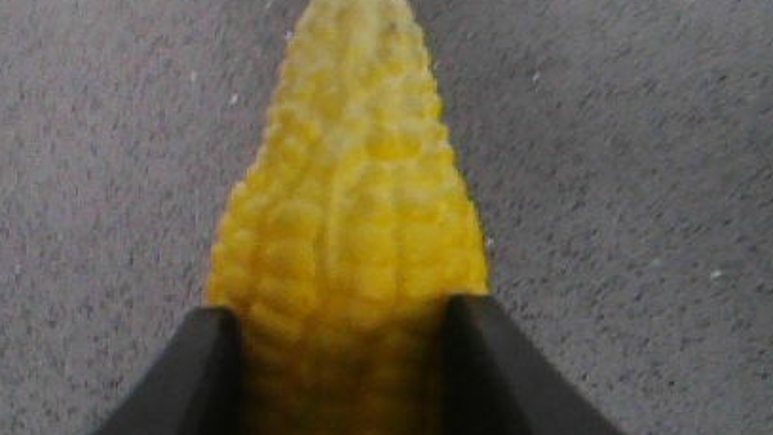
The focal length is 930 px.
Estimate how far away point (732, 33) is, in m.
0.423
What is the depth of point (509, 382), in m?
0.093
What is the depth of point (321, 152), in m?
0.114
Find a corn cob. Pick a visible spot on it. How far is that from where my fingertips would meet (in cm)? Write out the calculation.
Where the fingertips would meet: at (341, 363), depth: about 12.0 cm
Corn cob: at (350, 234), depth: about 11.0 cm
Ahead = object depth - fingertip depth = 11.0 - 12.0 = -1.0 cm
Right of the fingertips: about 0.1 cm
Down from the fingertips: about -1.8 cm
Straight-line distance = sqrt(ahead^2 + right^2 + down^2) = sqrt((-1.0)^2 + 0.1^2 + (-1.8)^2) = 2.1 cm
